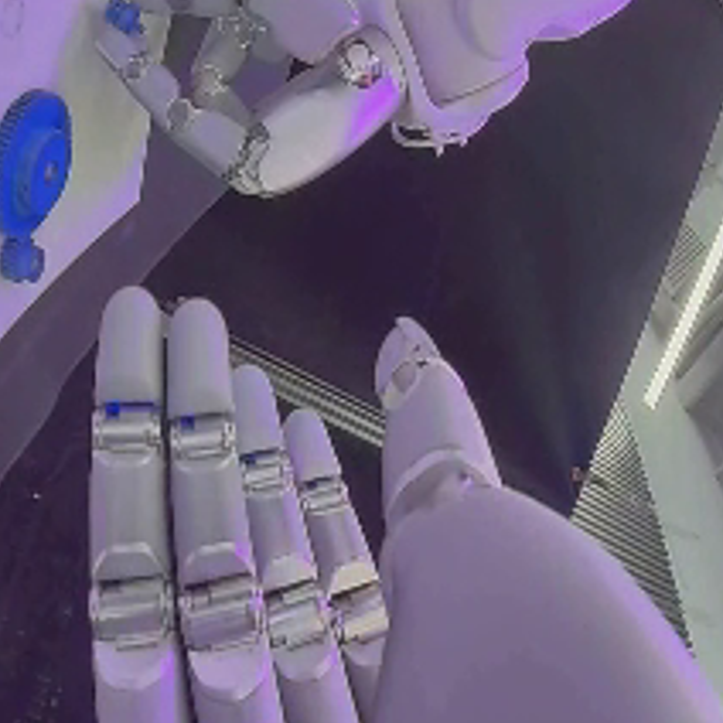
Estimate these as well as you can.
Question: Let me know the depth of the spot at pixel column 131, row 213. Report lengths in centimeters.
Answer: The spot at pixel column 131, row 213 sits about 37.6 cm away.

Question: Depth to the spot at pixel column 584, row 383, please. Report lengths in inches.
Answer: 42.6 in or so.

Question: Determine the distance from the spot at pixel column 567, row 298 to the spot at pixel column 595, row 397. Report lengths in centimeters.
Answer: Estimated: 24.0 cm.

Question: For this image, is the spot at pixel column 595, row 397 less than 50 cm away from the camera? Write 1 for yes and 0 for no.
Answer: 0

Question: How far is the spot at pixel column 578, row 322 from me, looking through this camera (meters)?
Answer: Approximately 1.034 m.

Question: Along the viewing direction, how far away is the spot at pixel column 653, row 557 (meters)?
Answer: Close to 1.420 m.

